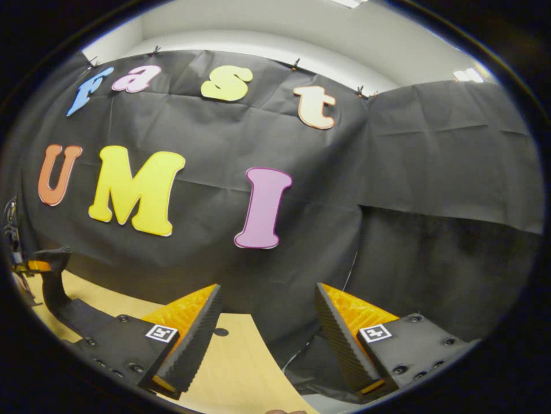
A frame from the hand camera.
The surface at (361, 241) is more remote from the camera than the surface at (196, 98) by 19 centimeters.
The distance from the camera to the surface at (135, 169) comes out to 48 centimeters.
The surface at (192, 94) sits 57 centimeters from the camera.
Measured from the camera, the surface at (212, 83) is 59 centimeters away.
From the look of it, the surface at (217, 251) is 60 centimeters from the camera.
